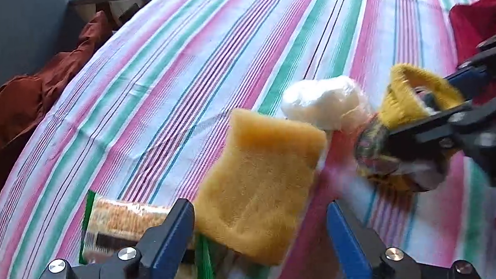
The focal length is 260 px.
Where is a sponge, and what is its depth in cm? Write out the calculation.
Pixel: (250, 201)
Endpoints: (230, 248), (286, 119)
Size in the image = sqrt((286 - 230)^2 + (248 - 119)^2) = 141 px
Actual size ≈ 7.3 cm
Depth = focal length * actual size / size in the image = 260 * 7.3 / 141 = 13.5 cm
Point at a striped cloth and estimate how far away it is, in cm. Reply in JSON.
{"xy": [271, 14], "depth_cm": 28.8}
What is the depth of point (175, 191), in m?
0.184
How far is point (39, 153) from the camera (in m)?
0.228
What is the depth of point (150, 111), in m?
0.232
